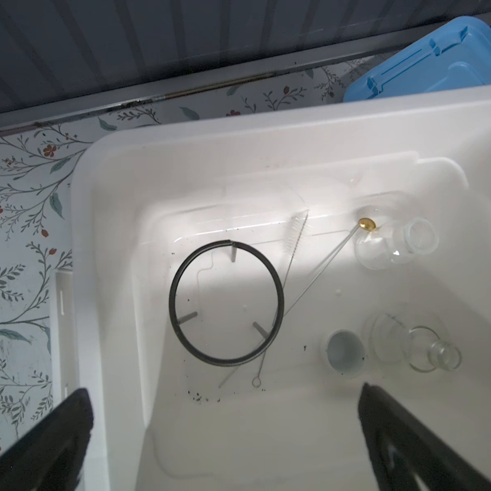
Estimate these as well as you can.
does the white box seen at (343, 111) fall within 25 centimetres of gripper tips
Answer yes or no.
Answer:
Yes.
